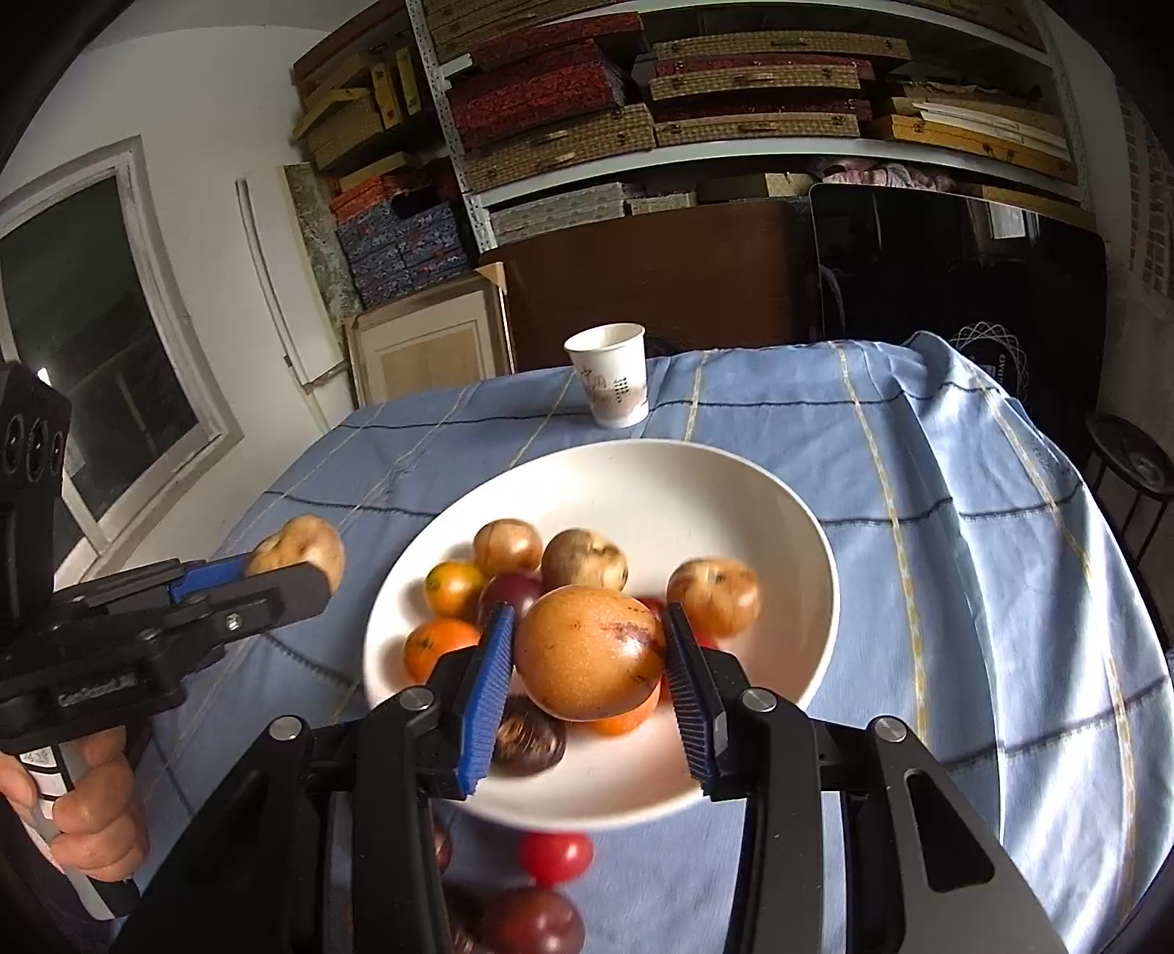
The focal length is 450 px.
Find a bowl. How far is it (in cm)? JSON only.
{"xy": [674, 501], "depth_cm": 29.7}
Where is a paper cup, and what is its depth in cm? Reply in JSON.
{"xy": [609, 352], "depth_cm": 36.6}
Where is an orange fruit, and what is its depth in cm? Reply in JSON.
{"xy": [434, 637], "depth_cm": 20.3}
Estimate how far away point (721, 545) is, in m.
0.26
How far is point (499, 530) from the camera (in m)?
0.27
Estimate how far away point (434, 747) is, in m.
0.07
